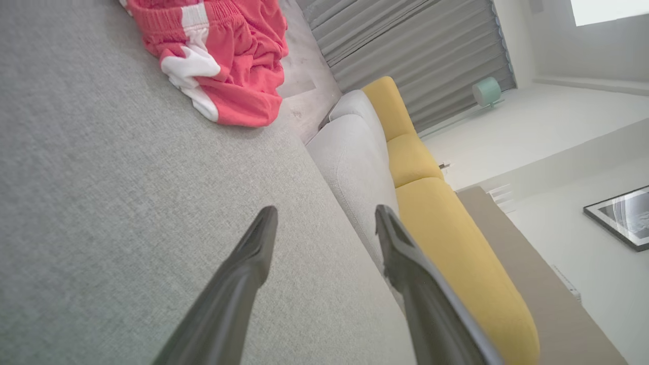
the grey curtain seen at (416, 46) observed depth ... 317.1 cm
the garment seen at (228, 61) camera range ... 21.7 cm
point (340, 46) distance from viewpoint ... 329.2 cm
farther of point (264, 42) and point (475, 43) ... Point (475, 43)
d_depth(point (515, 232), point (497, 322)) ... 60.6 cm
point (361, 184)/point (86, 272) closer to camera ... Point (86, 272)
